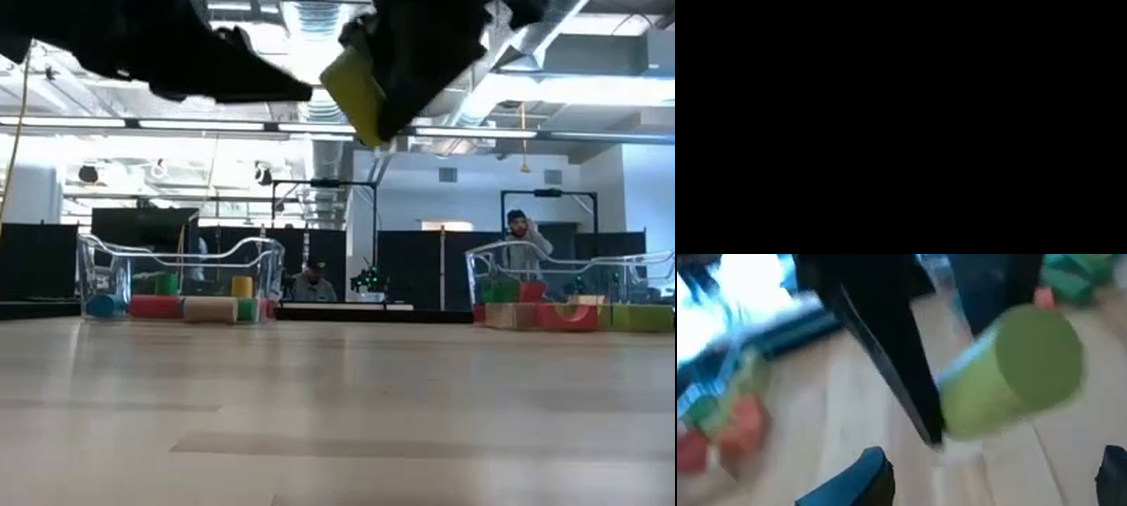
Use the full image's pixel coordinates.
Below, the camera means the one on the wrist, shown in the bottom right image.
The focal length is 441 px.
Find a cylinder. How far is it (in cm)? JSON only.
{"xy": [1016, 372], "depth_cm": 11.8}
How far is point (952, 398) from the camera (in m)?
0.145
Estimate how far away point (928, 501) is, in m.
0.331
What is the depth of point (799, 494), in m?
0.390
